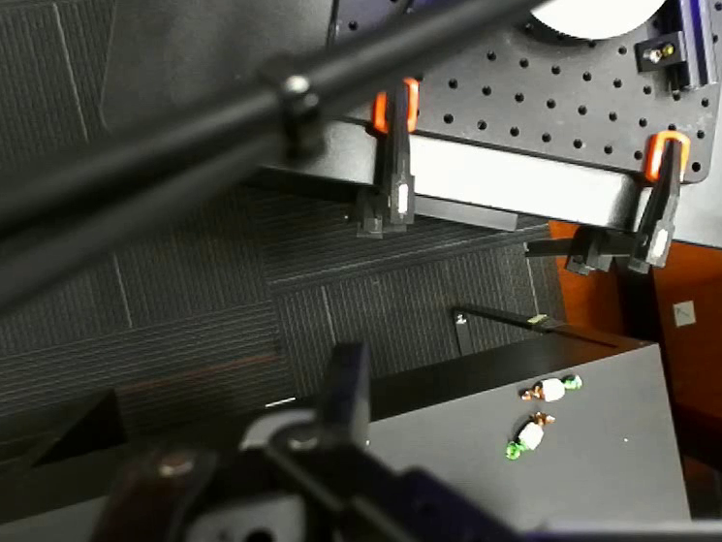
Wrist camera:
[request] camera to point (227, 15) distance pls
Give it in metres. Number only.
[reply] 0.515
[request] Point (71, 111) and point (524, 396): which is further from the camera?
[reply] point (71, 111)
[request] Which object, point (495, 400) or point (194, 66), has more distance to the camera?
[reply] point (495, 400)
